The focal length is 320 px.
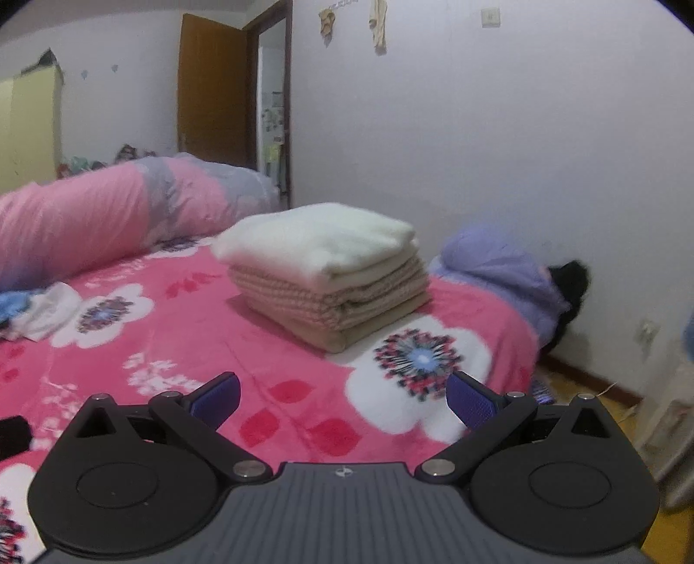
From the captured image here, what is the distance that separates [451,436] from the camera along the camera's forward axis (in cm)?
36.0

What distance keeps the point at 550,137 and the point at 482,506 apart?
4.099 ft

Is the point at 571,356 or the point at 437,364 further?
the point at 571,356

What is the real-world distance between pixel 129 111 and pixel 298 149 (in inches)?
56.83

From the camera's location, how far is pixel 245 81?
226.0cm

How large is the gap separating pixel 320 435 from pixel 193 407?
23.8 cm

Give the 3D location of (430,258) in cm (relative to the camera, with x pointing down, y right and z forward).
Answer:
(-18.9, 40.3, 147.1)

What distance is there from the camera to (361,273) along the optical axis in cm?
42.1

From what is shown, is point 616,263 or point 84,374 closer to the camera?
point 84,374

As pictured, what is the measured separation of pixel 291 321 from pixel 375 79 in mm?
1444

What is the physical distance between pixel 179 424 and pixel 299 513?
43 mm

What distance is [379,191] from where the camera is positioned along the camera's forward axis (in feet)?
5.181

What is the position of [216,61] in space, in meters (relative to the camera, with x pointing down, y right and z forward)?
(-1.873, -1.001, 1.914)

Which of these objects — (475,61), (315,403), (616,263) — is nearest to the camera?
(315,403)

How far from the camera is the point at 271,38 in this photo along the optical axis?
225.6cm

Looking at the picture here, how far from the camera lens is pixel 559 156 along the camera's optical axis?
0.874m

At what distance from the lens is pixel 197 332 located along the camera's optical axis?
0.489m

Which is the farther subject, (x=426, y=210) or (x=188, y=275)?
(x=426, y=210)

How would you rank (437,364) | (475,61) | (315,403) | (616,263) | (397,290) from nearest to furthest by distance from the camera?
(315,403)
(437,364)
(397,290)
(616,263)
(475,61)

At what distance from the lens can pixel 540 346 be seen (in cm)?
72.3

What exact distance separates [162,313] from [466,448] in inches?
23.88

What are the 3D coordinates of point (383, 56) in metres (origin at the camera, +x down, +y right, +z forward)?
(-1.186, 0.194, 1.255)

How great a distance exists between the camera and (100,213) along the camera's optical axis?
2.164 feet
